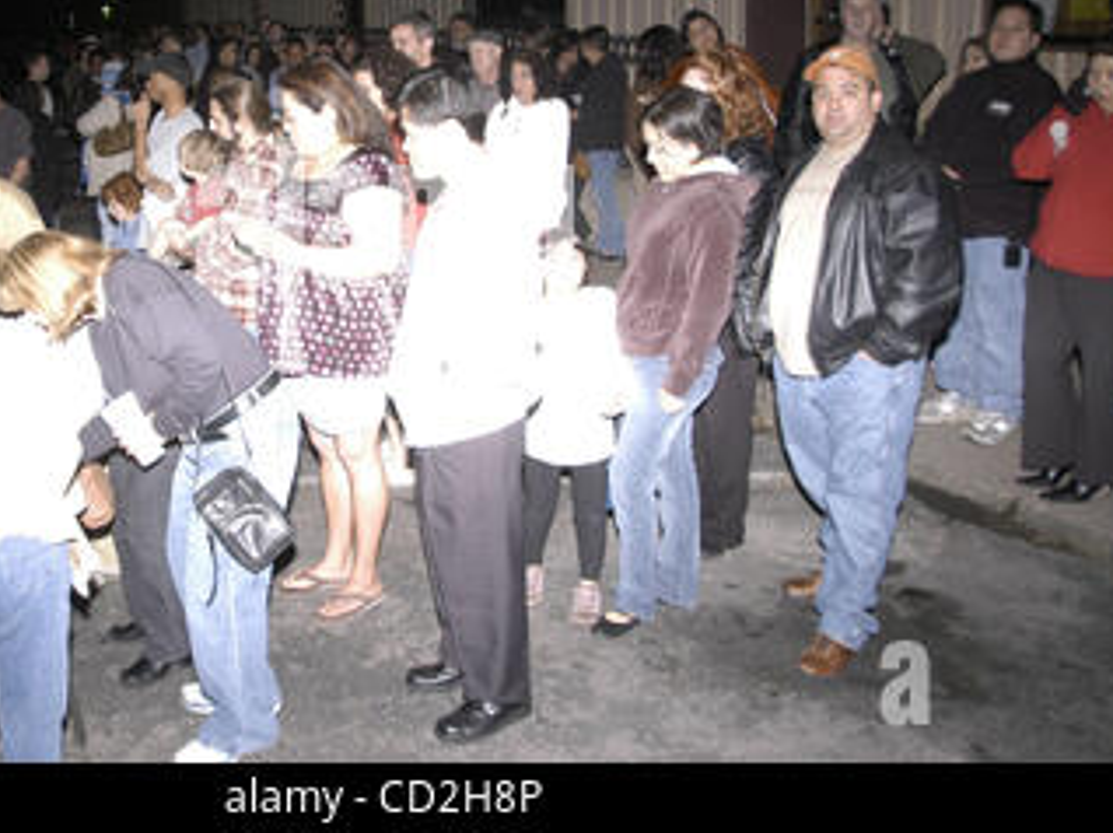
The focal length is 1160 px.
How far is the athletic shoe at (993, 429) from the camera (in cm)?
572.7
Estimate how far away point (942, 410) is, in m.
6.059
